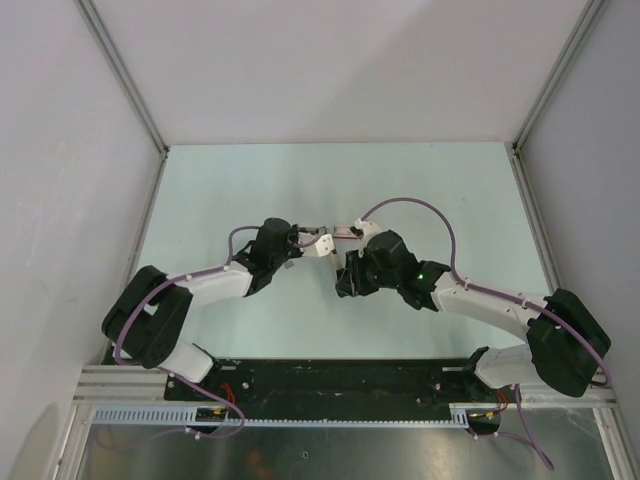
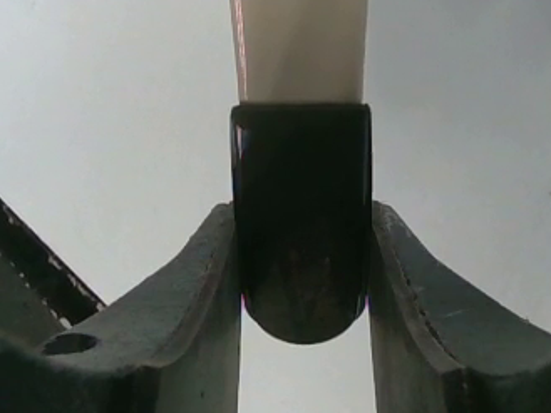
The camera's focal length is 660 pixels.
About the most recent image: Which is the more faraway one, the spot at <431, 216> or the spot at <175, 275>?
The spot at <431, 216>.
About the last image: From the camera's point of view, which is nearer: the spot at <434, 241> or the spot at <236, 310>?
The spot at <236, 310>.
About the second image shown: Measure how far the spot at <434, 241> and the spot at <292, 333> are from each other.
~10.4 cm.
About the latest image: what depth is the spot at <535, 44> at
~20.1 cm.
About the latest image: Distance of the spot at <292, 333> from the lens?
~14.0 cm.
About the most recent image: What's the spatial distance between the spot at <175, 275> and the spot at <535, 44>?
~15.3 cm.
